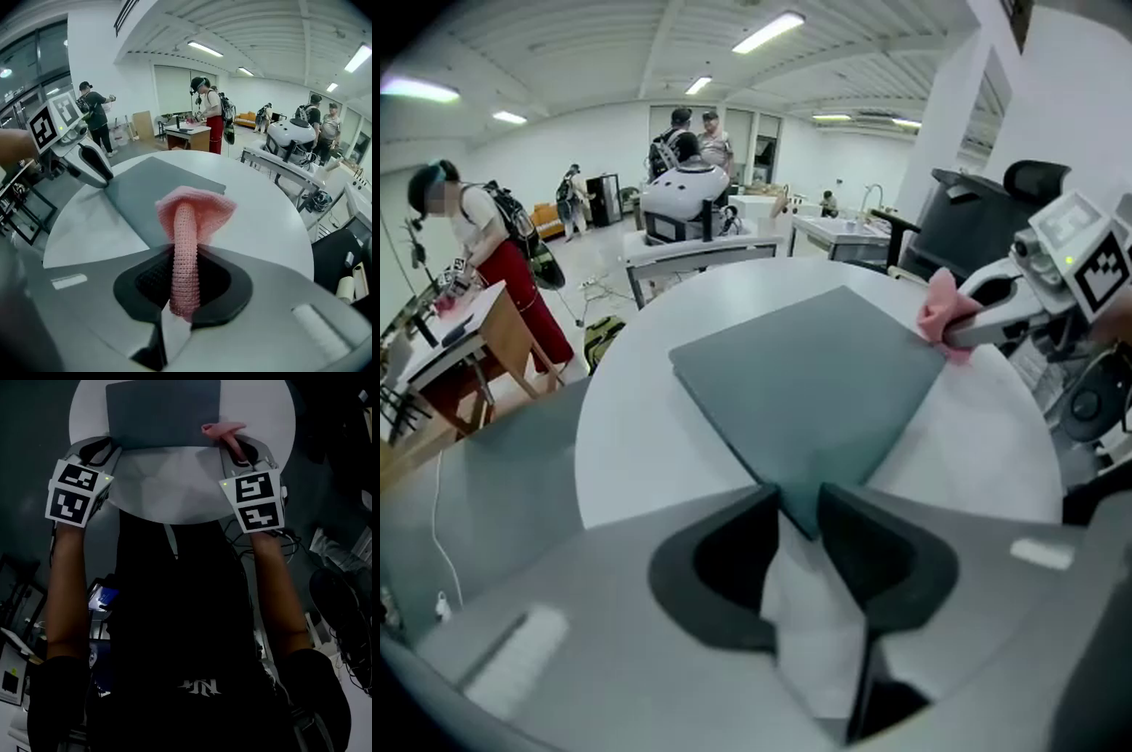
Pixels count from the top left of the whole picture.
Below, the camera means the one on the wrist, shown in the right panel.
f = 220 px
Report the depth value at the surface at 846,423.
137 millimetres
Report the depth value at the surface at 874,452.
127 millimetres
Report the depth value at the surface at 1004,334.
116 millimetres
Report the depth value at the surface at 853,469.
122 millimetres
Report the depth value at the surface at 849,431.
135 millimetres
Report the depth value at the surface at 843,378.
158 millimetres
